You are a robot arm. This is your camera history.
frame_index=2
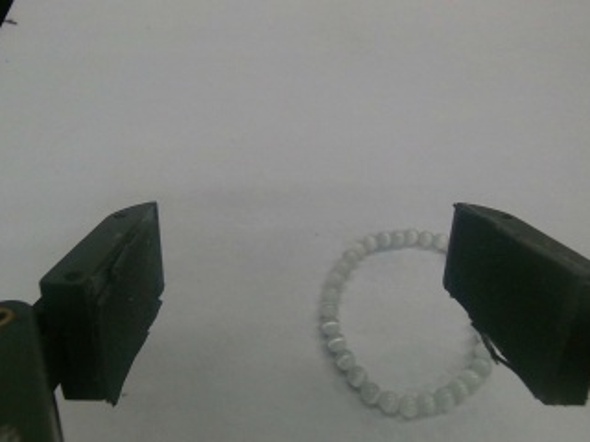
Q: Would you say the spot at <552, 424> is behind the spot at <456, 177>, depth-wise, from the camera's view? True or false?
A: False.
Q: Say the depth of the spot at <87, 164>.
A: Approx. 163 millimetres.
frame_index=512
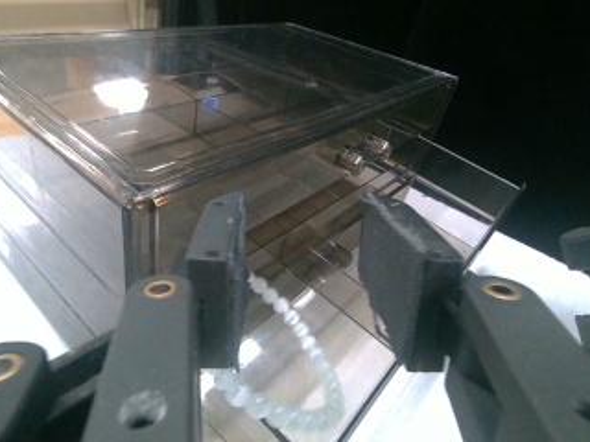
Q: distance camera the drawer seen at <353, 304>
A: Approx. 227 millimetres.
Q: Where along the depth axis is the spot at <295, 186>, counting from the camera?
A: Approx. 153 millimetres.
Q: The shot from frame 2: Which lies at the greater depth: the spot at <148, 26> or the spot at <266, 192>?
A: The spot at <148, 26>.
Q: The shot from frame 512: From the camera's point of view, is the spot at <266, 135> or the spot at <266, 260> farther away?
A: The spot at <266, 260>.
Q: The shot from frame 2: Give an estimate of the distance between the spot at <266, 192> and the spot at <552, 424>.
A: Approx. 123 millimetres.
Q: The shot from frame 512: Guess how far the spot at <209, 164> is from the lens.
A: Approx. 109 millimetres.
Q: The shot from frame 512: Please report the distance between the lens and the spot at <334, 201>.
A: Approx. 196 millimetres.
